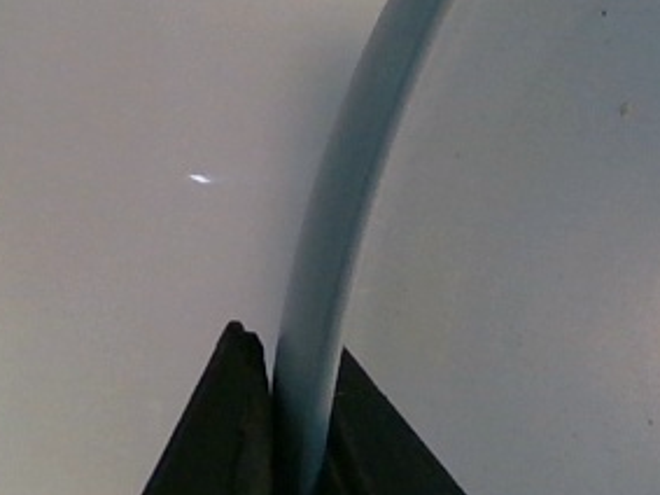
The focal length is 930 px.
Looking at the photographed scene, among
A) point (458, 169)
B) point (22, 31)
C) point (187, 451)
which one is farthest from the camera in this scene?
point (22, 31)

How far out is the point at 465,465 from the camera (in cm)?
13.4

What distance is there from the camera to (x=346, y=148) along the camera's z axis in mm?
87

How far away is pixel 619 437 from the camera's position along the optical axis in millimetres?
154

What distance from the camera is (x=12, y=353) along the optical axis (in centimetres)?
38.7

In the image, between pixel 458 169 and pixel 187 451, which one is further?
pixel 458 169

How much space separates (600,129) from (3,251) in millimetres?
302

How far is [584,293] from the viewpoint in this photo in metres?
0.141

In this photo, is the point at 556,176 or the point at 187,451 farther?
the point at 556,176

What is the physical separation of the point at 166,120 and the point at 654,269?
0.323 meters

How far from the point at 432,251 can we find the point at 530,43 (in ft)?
0.102

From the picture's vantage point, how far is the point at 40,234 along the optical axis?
395 millimetres

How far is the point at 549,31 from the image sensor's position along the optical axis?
12.8 centimetres

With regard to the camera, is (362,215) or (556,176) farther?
(556,176)

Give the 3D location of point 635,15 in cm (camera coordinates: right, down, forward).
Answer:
(4.4, -3.4, 13.9)

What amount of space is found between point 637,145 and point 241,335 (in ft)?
0.253

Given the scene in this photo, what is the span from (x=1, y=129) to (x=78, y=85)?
4.4 centimetres

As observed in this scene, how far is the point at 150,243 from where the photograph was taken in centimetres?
43.5

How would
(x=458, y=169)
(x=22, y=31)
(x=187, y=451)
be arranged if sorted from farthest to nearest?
(x=22, y=31) > (x=458, y=169) > (x=187, y=451)

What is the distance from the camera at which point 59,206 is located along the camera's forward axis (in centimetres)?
40.1

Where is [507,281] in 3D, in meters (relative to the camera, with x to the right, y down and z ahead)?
(0.023, 0.004, 0.132)

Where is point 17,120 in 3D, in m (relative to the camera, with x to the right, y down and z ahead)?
(-0.135, -0.054, 0.386)
